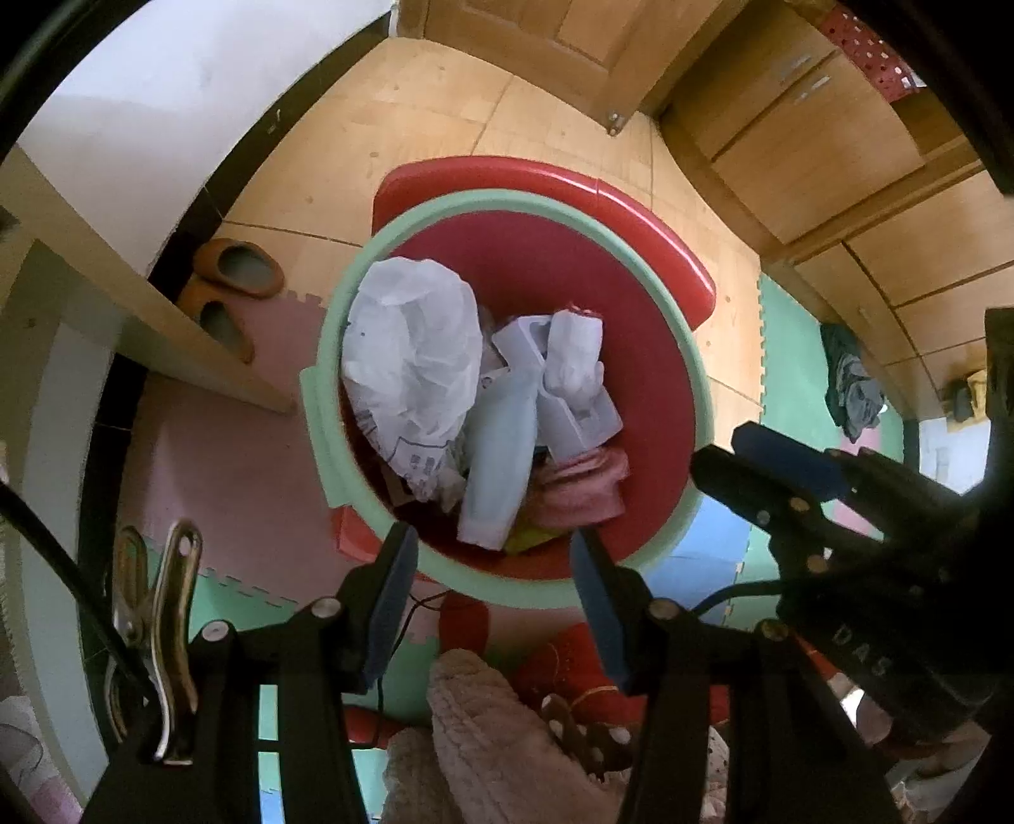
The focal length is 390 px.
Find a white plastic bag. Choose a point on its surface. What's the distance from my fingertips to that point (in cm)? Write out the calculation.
Where the fingertips would meet: at (489, 534), depth ~ 13.1 cm
White plastic bag: at (413, 338), depth ~ 19.2 cm
Ahead = object depth - fingertip depth = 19.2 - 13.1 = 6.1 cm
Right of the fingertips ~ -3.9 cm
Down from the fingertips ~ -8.3 cm
Straight-line distance = sqrt(ahead**2 + right**2 + down**2) = sqrt(6.1**2 + (-3.9)**2 + (-8.3)**2) = 11.0 cm
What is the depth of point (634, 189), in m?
0.865
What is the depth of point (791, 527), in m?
0.084
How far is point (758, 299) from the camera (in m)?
0.934
